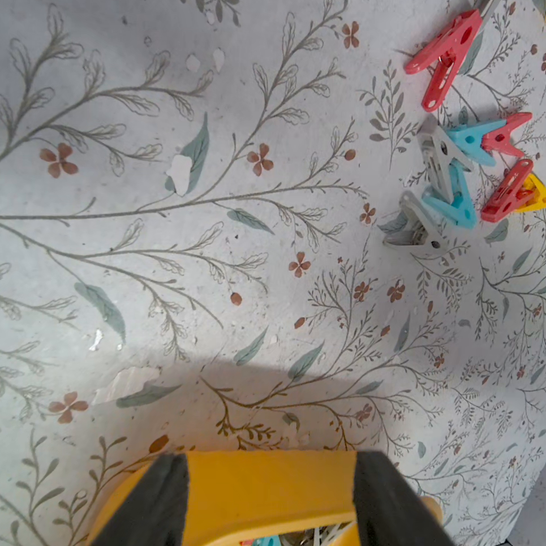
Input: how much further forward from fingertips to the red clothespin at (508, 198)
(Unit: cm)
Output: 21.9 centimetres.
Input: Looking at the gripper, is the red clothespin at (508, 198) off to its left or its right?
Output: Right.
